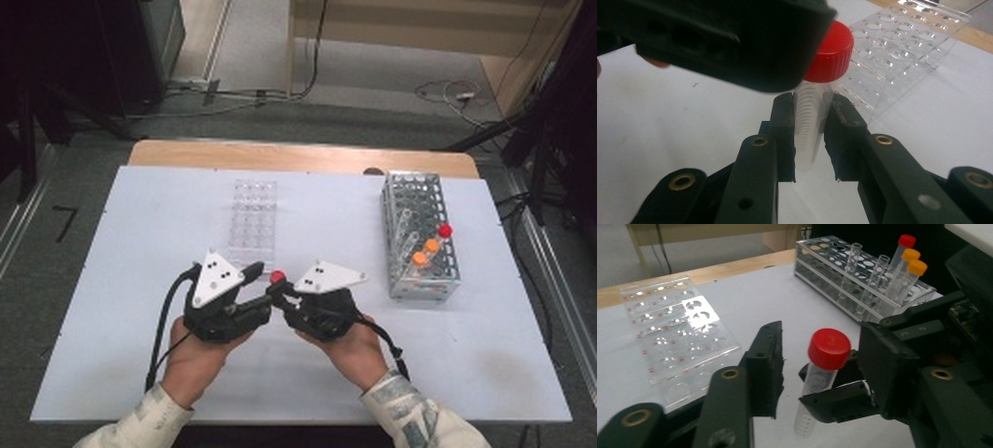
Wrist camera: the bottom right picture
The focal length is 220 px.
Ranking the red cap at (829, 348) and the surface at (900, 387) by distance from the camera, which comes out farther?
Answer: the red cap at (829, 348)
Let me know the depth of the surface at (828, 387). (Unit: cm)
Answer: 12.4 centimetres
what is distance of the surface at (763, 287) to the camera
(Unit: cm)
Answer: 41.9 centimetres
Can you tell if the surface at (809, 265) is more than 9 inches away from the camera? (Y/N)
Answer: Y
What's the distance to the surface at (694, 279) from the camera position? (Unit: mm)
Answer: 454 millimetres
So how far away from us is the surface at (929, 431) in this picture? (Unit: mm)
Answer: 63 millimetres
